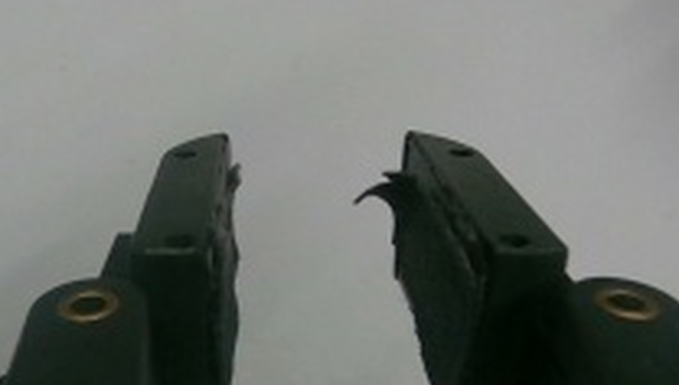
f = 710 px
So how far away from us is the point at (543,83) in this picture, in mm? about 220mm
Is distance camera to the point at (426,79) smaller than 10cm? no
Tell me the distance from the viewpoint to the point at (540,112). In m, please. about 0.214m
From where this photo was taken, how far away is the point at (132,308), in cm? about 7.4cm
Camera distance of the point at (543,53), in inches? about 8.9in
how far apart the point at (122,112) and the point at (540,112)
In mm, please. about 119mm
